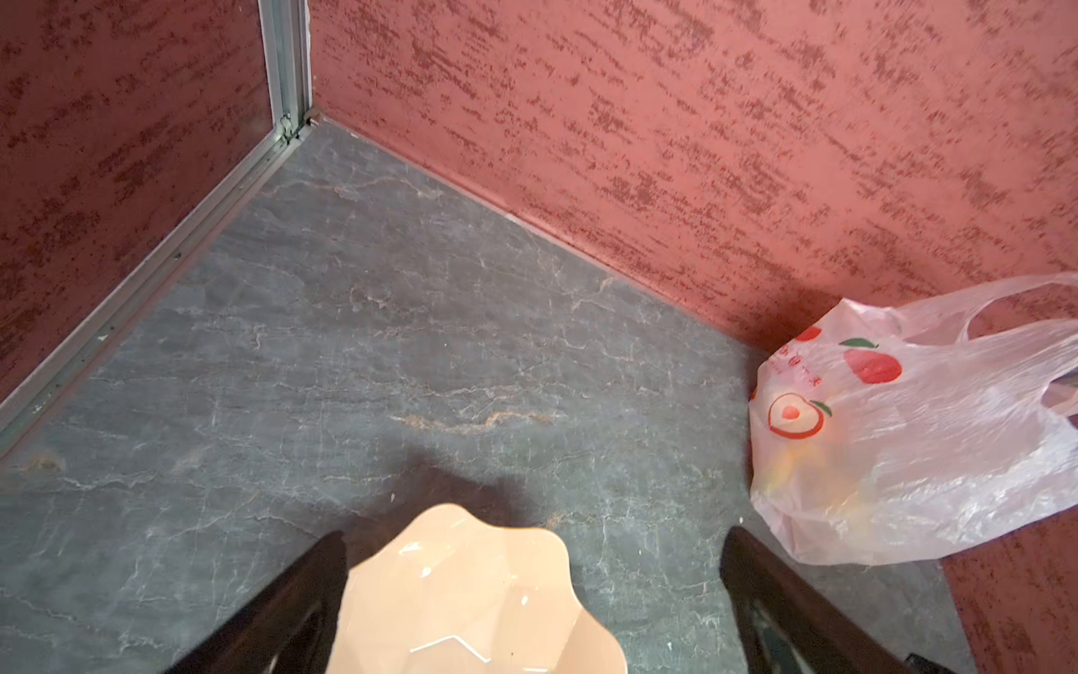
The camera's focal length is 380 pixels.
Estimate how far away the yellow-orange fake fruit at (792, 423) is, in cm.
50.7
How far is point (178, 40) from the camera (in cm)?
31.5
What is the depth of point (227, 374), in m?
0.316
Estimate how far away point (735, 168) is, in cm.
45.1
